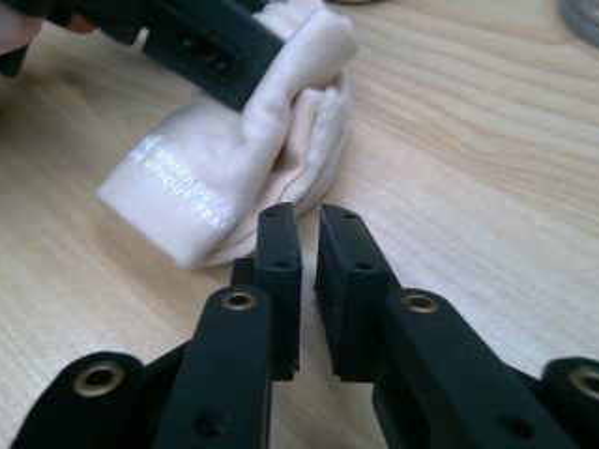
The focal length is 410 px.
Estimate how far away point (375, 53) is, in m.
0.16
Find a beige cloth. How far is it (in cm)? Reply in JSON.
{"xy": [225, 163], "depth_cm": 10.0}
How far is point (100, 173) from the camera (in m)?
0.14
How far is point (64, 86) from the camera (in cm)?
17.0
